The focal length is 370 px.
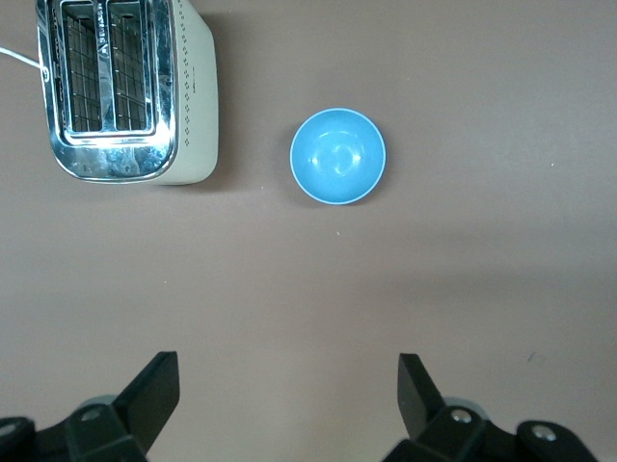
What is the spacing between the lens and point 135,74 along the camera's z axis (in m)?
0.448

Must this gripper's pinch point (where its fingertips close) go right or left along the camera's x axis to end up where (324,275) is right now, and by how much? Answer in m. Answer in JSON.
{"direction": "right", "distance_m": 0.031}

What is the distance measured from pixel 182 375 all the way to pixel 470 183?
572 millimetres

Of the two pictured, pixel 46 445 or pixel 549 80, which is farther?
pixel 549 80

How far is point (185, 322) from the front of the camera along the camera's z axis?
0.629 meters

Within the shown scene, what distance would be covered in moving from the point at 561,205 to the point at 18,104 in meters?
0.870

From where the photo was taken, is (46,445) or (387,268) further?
(387,268)

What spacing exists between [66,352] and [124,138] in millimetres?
446

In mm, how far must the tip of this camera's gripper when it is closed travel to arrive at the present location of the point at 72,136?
413

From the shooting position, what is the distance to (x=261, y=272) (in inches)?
24.03

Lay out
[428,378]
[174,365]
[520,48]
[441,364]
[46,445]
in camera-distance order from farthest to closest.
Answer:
[441,364], [520,48], [174,365], [428,378], [46,445]

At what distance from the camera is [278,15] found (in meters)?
0.558

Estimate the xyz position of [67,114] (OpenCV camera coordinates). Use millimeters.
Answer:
(-280, -140, 426)

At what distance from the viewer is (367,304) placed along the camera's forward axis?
0.606 metres

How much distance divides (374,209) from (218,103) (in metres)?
0.295

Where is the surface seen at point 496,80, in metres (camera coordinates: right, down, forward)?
(0.275, -0.230, 0.550)

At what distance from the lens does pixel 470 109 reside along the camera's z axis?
55.8 centimetres

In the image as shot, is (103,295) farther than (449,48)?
Yes

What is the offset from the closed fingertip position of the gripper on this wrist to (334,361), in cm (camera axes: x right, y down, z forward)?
(4.8, 14.9, 45.8)

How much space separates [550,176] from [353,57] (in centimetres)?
35.0

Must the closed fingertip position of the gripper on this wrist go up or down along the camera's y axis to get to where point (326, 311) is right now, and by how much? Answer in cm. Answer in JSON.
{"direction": "down", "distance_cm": 6.3}

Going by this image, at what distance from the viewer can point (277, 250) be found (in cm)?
60.5

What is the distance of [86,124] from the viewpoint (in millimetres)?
439

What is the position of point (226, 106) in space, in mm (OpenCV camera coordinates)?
(-133, -201, 580)

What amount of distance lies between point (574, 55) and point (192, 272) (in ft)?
2.193

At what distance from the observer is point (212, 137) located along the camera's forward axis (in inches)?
21.21

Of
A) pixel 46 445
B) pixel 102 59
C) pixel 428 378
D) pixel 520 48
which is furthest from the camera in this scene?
pixel 520 48
